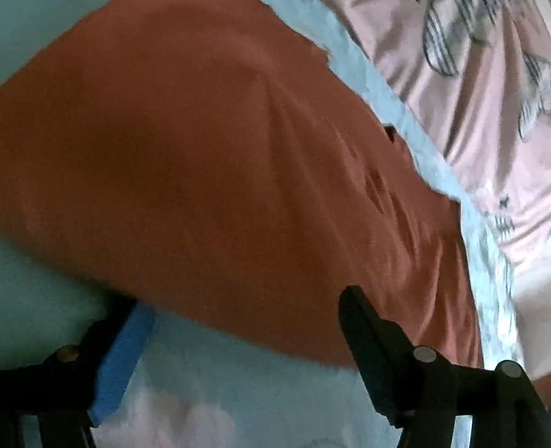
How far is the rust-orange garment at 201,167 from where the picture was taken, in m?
That's 0.135 m.
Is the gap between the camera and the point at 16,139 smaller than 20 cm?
yes
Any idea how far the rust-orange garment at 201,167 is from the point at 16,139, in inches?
~3.0 in
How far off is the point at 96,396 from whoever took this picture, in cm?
The depth is 5.9 cm.
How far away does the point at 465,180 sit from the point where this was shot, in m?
Approximately 0.640 m.
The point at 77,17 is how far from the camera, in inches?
About 5.0 in.
